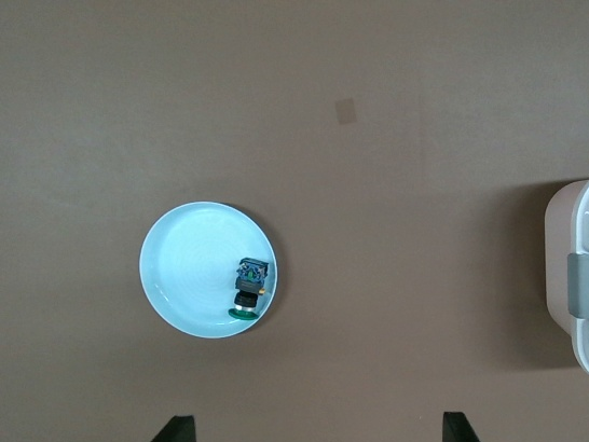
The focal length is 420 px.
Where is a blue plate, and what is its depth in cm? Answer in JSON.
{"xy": [178, 271], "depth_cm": 57.2}
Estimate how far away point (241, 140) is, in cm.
54.1
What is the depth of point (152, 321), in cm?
58.8
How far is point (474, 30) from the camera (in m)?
0.509
